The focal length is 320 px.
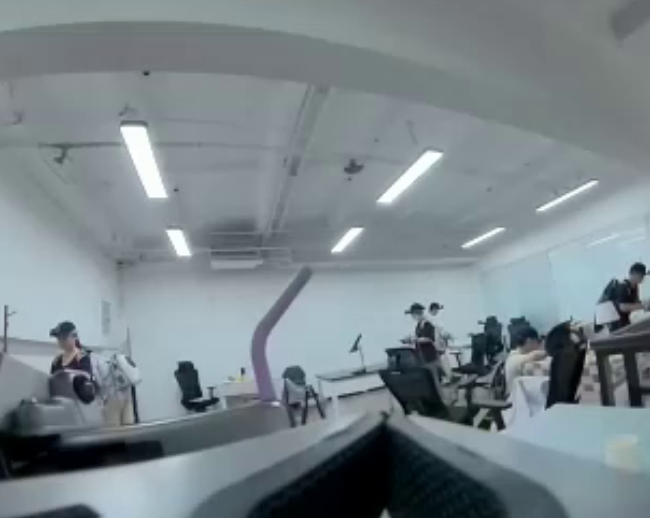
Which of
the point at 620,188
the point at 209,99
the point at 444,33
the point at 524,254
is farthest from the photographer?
the point at 524,254

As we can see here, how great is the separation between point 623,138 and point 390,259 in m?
5.02

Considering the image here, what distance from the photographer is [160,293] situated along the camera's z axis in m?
5.88

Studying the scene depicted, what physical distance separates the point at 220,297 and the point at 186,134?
353.6 cm

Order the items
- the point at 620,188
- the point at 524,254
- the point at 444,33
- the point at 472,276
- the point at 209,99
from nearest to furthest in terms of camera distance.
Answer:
the point at 444,33 < the point at 209,99 < the point at 620,188 < the point at 524,254 < the point at 472,276

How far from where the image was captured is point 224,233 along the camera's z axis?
6052 millimetres

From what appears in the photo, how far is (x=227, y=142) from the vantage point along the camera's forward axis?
11.432ft

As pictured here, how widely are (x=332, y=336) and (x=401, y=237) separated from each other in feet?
7.76

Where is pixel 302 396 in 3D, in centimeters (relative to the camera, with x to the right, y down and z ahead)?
(-33.8, 181.4, 418.0)

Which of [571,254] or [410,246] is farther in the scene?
[410,246]

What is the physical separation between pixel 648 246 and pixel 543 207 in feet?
6.24

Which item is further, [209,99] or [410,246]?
[410,246]

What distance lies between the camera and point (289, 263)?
6295mm

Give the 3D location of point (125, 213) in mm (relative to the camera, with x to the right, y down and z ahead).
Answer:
(-3013, -669, 4715)

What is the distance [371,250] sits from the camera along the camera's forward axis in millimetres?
6326

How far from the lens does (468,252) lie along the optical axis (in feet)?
20.10

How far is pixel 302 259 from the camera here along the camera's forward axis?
6.35 m

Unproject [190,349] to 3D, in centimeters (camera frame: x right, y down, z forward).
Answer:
(-247.7, 161.7, 582.7)

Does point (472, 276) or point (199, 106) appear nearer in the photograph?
point (199, 106)

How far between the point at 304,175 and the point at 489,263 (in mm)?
4148

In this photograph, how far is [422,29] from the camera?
1113 millimetres

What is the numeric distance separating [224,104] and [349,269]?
4.21 metres

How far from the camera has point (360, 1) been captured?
1.06 m
